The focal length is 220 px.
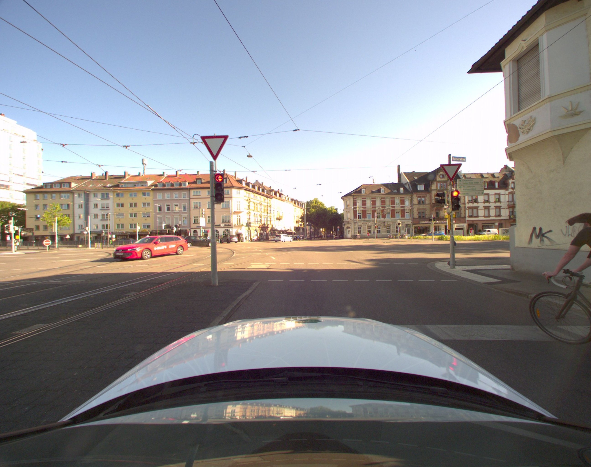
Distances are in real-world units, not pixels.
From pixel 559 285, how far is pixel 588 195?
503 cm

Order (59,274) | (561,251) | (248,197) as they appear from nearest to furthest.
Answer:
1. (561,251)
2. (59,274)
3. (248,197)

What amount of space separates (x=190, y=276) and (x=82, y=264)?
9.67 meters

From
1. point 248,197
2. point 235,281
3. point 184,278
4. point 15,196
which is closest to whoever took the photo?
point 235,281

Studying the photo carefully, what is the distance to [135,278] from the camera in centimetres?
763

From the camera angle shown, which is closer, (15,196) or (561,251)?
(561,251)

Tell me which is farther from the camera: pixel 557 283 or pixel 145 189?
pixel 145 189

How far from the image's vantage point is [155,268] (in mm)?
9942

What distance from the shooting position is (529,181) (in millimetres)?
7072

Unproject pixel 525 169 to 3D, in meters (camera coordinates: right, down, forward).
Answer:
(7.34, -2.00, 7.17)

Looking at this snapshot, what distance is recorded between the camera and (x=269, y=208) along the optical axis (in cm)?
7565

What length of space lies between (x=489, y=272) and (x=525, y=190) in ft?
9.36

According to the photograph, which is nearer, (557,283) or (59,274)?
(557,283)

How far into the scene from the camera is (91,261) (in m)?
13.5

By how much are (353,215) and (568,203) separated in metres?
52.1

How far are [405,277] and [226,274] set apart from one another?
6.15 meters

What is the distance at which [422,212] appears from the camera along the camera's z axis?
188 feet

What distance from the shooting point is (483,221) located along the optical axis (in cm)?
5685

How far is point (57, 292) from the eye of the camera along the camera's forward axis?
576 centimetres

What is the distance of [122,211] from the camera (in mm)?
58457

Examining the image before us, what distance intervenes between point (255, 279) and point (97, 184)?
7731 centimetres

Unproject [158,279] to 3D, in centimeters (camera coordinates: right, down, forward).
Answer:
(-468, 154, 732)

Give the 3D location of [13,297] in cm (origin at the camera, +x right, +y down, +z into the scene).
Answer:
(-690, 156, 533)
